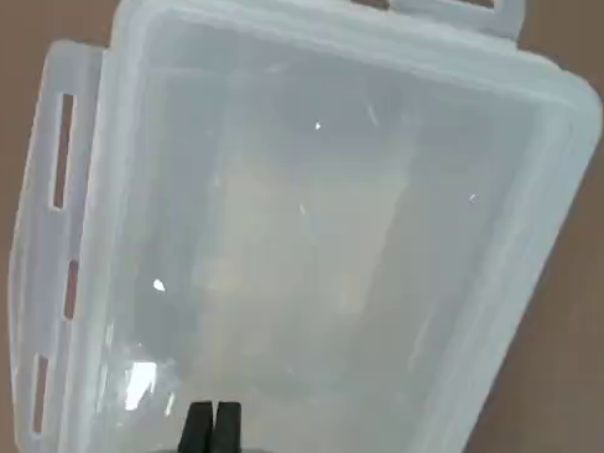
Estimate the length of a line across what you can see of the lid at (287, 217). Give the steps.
Real size: about 28.2 cm
Edge pixels: (23, 186), (548, 248)
Apparent size = sqrt((548 - 23)^2 + (248 - 186)^2) = 529 px
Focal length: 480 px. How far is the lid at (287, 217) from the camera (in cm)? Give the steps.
Distance from the camera = focal length * real size / apparent size = 480 * 28.2 / 529 = 25.6 cm
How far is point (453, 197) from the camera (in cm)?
24.4
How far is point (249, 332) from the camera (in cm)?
26.7
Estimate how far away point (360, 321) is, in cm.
26.6
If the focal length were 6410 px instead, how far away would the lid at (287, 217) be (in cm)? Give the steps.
Distance from the camera = focal length * real size / apparent size = 6410 * 28.2 / 529 = 341.7 cm
